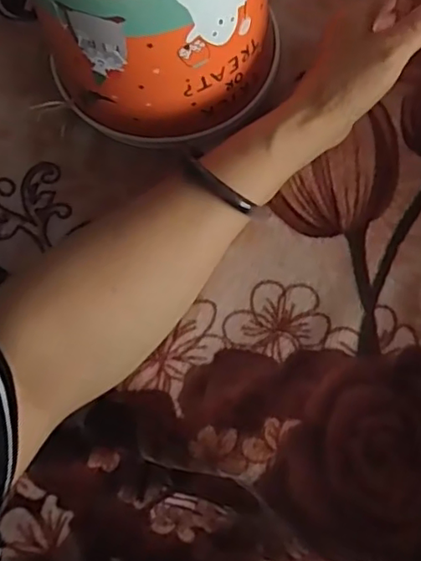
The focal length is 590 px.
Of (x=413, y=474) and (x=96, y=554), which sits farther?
(x=96, y=554)

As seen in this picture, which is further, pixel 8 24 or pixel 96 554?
pixel 96 554

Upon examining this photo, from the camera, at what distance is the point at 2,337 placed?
0.32 metres

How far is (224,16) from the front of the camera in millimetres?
306

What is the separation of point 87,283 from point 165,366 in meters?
0.08

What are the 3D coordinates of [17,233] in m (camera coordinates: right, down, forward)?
(-0.123, -0.034, 0.403)

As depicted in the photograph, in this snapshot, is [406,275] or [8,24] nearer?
[406,275]

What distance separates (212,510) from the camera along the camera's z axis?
19.10 inches

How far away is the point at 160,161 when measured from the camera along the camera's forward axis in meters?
0.39

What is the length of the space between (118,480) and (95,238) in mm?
250

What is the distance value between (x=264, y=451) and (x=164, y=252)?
12.7 cm

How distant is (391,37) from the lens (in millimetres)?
319

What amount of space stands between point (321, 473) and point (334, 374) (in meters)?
0.05

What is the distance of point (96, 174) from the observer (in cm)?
40.3

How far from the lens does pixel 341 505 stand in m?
0.35

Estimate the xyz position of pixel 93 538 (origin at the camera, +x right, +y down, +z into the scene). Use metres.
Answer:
(-0.083, 0.186, 0.509)

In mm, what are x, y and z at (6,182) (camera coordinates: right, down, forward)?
(-136, -69, 412)

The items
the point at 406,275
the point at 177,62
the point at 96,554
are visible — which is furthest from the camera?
the point at 96,554

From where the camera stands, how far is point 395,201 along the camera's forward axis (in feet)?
1.25

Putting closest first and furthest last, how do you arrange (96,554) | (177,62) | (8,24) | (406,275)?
(177,62)
(406,275)
(8,24)
(96,554)

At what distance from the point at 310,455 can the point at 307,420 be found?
1.8 cm

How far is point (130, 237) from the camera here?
0.33 meters

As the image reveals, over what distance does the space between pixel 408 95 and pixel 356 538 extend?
0.918 ft
